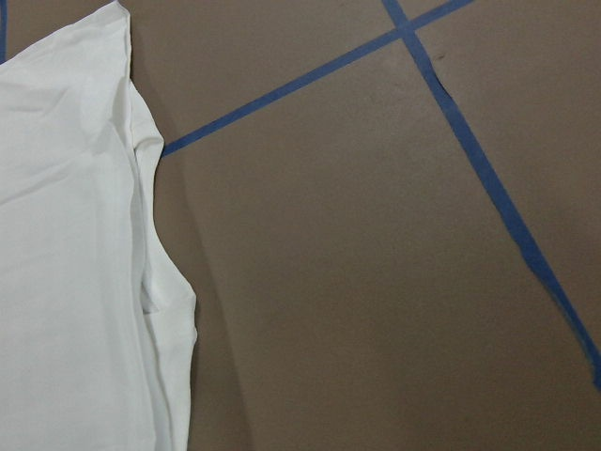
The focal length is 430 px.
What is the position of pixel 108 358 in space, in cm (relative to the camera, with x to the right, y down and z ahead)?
(-13.5, 9.4, 30.2)

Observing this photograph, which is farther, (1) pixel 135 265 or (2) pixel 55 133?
(2) pixel 55 133

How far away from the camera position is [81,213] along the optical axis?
358mm

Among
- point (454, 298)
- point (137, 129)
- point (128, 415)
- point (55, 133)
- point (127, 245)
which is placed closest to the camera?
point (454, 298)

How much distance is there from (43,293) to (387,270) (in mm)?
270

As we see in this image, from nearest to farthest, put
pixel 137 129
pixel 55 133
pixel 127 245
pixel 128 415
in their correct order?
pixel 128 415
pixel 127 245
pixel 137 129
pixel 55 133

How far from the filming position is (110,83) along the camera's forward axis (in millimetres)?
413

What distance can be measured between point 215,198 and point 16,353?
0.195m

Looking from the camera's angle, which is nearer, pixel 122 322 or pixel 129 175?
pixel 122 322

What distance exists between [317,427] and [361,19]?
29.2 centimetres

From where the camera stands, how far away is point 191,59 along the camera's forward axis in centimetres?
38.8

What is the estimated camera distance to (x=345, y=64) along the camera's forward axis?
1.075 ft

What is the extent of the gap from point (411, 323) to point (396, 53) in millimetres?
193

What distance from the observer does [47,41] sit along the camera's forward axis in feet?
1.551

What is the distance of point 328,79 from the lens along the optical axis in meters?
0.329

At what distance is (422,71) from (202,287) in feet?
0.704

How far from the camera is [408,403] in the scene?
0.772 ft

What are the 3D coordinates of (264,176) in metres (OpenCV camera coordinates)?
(-0.027, -0.035, 0.318)

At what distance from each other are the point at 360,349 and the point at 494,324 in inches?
2.95

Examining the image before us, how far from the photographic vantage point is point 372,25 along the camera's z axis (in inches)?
13.06

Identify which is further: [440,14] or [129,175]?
[129,175]

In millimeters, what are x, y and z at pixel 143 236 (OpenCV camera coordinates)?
(-119, 9, 327)

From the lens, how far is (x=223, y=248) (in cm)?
30.8
